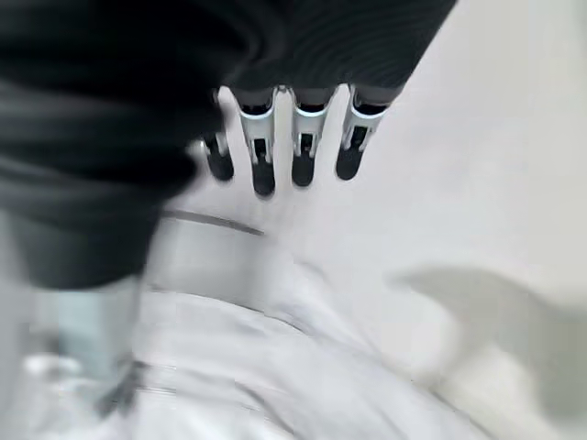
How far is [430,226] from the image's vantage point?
1.223ft

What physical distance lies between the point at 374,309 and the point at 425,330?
0.218 ft

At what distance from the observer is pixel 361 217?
1.394 ft

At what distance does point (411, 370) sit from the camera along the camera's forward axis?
0.376 meters

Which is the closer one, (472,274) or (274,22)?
(274,22)

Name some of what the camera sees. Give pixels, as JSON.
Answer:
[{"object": "shirt", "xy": [276, 367]}]

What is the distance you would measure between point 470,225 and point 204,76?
1.267 feet

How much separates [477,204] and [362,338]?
22.1 centimetres

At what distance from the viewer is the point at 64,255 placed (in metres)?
0.054

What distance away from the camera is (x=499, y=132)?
0.334 meters

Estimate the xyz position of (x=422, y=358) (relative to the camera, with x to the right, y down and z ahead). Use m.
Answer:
(0.184, 0.162, 0.375)

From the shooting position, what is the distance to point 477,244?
1.136ft

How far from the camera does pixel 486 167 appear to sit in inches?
13.42

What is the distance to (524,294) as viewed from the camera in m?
0.324

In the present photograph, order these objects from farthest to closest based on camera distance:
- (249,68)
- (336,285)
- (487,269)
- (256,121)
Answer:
1. (336,285)
2. (487,269)
3. (256,121)
4. (249,68)

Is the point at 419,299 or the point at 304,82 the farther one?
the point at 419,299

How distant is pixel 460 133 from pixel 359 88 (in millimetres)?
332

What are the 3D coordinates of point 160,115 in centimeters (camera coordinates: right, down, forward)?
(-2.0, -2.0, 4.9)
